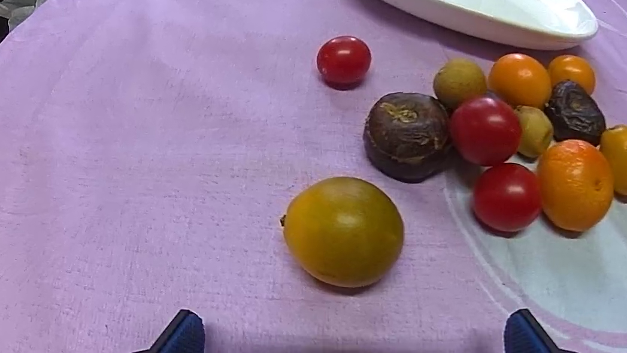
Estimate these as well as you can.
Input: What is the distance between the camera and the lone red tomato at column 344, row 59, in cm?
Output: 18.7
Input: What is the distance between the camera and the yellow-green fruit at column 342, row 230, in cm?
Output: 11.5
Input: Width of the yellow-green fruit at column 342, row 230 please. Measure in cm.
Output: 3.9
